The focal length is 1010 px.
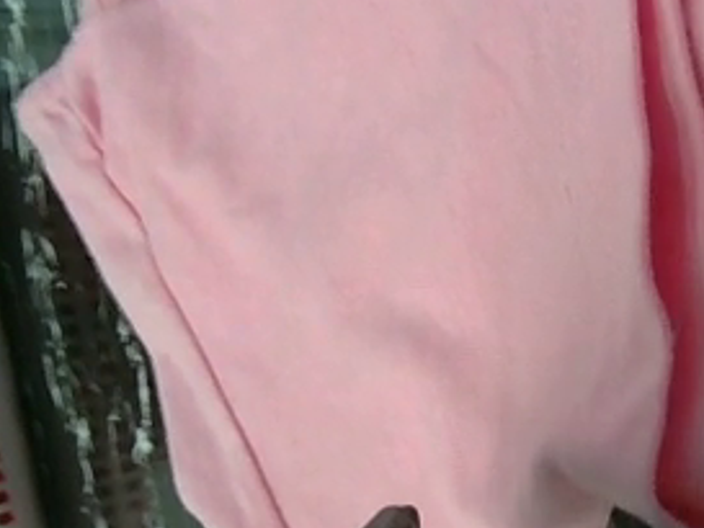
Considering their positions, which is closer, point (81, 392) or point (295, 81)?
point (295, 81)

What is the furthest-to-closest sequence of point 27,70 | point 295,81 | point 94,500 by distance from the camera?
point 94,500
point 27,70
point 295,81

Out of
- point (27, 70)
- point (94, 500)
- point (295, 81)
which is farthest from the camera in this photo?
point (94, 500)

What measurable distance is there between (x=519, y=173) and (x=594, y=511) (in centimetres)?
5.4

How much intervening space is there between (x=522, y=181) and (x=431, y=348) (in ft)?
0.121

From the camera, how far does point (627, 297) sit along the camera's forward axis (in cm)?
14.0

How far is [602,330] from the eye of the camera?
145 mm

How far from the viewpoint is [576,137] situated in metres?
0.146

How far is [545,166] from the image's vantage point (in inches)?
5.99

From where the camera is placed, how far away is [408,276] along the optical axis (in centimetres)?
18.3

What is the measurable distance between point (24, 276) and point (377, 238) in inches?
12.28

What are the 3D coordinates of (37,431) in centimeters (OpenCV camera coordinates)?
(-14.9, 8.2, 51.0)

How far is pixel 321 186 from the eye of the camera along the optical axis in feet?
0.668

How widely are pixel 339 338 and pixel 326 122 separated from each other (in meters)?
0.041

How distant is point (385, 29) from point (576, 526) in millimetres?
91

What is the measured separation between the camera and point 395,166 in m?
0.184

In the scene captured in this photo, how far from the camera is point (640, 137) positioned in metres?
0.135

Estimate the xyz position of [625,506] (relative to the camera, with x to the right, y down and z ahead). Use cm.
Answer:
(4.0, 3.6, 14.3)

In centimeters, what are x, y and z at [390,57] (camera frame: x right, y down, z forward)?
(0.7, -3.5, 18.2)

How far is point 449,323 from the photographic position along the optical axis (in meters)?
0.174

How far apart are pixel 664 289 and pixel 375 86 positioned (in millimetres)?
72
